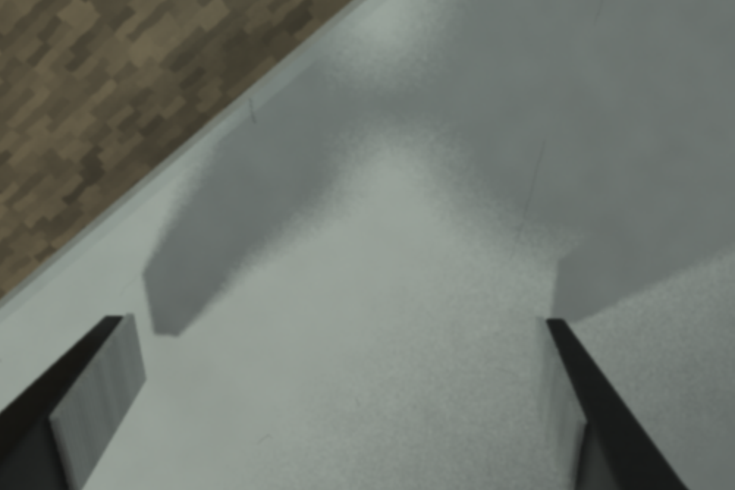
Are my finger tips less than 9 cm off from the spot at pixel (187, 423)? yes
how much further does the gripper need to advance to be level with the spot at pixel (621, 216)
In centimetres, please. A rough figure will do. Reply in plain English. Only counting the approach direction, the spot at pixel (621, 216) is forward of the fingertip plane by 1 cm.
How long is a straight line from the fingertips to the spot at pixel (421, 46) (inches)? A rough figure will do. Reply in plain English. The spot at pixel (421, 46) lies roughly 2 in from the fingertips.
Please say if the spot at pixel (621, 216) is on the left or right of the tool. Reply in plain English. The side of the gripper that the spot at pixel (621, 216) is on is the right.
